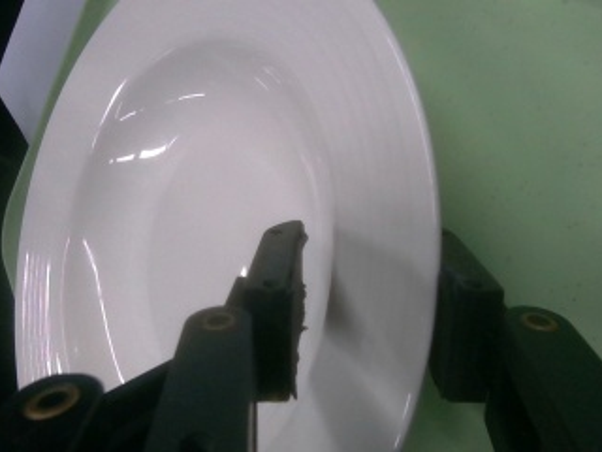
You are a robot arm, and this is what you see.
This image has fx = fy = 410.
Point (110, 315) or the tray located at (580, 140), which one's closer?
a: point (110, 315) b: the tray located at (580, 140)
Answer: b
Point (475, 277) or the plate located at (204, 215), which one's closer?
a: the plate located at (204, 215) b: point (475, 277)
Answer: b
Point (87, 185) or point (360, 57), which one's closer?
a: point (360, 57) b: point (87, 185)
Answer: a
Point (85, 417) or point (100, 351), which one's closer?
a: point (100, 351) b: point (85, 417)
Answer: b
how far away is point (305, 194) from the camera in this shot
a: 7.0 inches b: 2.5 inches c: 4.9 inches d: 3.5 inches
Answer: c
